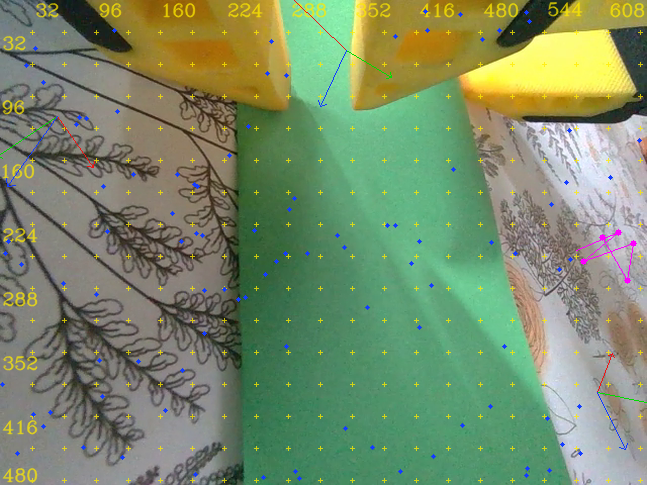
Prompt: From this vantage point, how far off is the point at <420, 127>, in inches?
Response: Estimated at 5 in.

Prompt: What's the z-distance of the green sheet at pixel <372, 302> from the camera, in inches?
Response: Somewhere near 3 in.

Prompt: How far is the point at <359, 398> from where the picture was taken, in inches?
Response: Close to 3 in.

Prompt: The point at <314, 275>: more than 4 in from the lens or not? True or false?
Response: False.

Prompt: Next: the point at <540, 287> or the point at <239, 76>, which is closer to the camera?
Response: The closer one is the point at <239, 76>.

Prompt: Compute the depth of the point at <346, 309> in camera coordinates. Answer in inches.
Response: Around 3 in.

